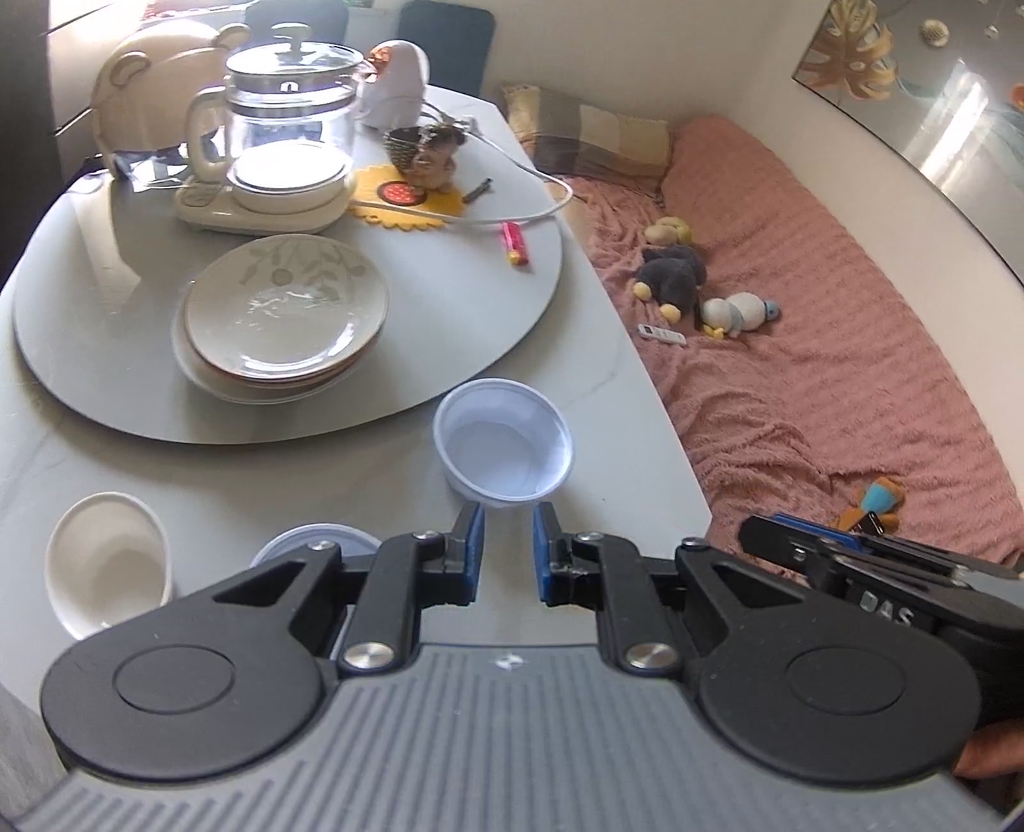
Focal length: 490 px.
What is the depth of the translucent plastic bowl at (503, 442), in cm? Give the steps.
Physical size ≈ 11.6 cm
Opposite edges: (495, 378), (511, 507)
Apparent size = √((511 - 495)² + (507 - 378)²) = 130 px
Distance from the camera = focal length · physical size / apparent size = 490 · 11.6 / 130 = 43.7 cm
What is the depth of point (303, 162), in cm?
49.2
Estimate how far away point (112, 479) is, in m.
0.30
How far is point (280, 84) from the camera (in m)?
0.36
